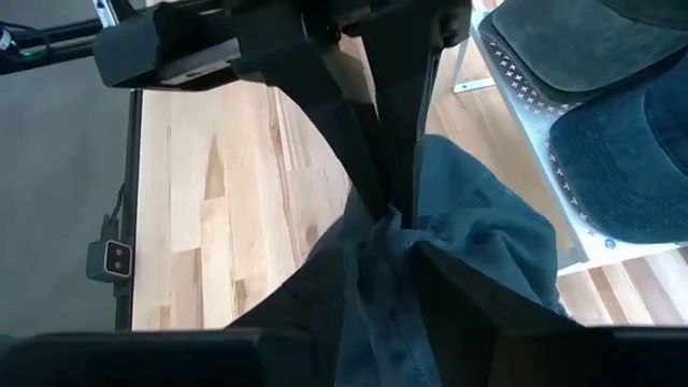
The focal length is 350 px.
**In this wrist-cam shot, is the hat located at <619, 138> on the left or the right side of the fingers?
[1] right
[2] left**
1

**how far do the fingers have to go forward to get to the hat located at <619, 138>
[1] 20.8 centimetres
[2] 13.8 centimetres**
1

